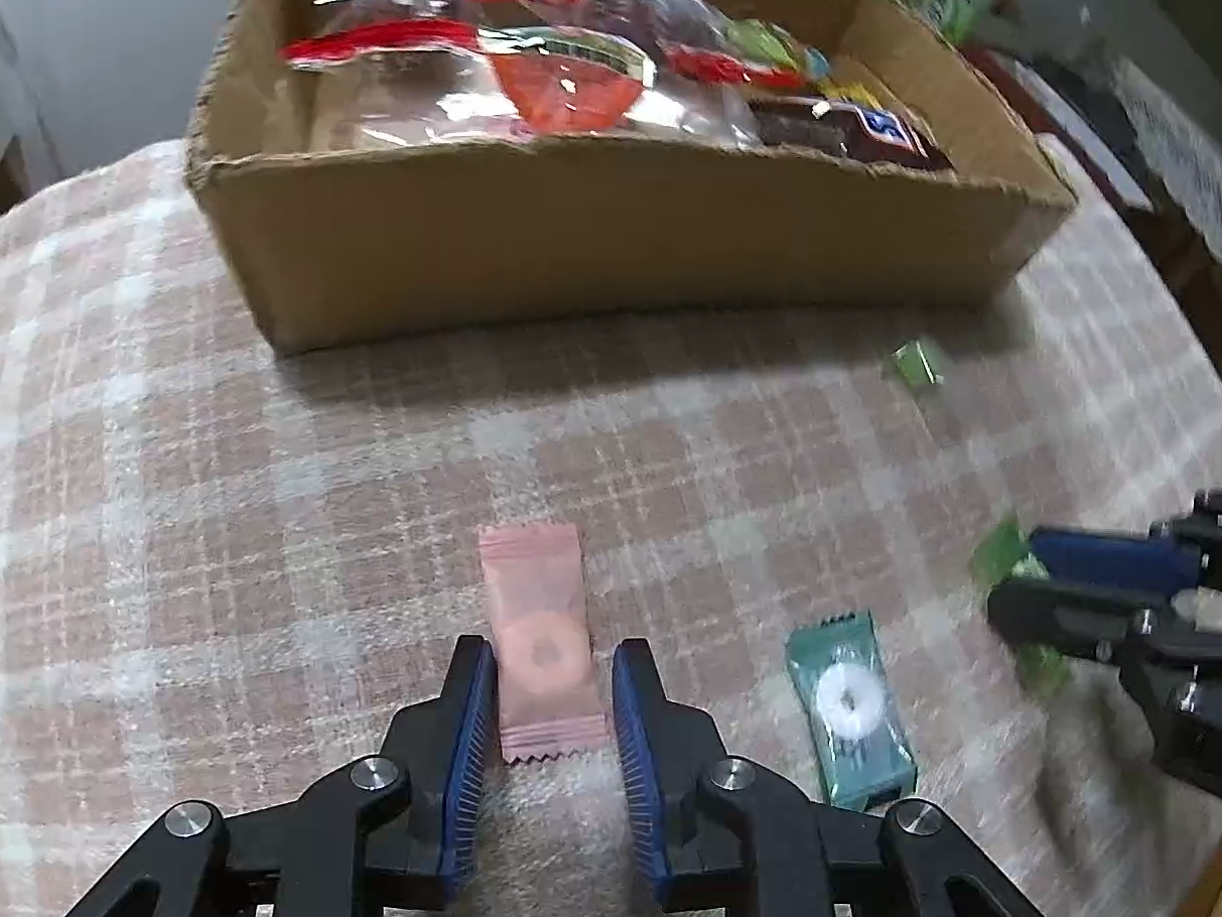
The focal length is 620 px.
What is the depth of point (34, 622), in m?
0.112
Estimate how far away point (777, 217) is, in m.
0.126
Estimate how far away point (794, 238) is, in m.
0.135
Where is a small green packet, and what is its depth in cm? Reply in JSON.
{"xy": [836, 666], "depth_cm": 12.7}
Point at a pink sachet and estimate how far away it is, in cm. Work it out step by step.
Location: (551, 711)
Endpoints: (531, 525), (556, 754)
Size in pixels = √((556 - 531)² + (754 - 525)²) = 230 px
Actual size ≈ 4.9 cm
Distance = focal length × actual size / size in pixels = 620 × 4.9 / 230 = 13.2 cm
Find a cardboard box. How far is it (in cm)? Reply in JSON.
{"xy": [344, 248], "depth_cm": 11.4}
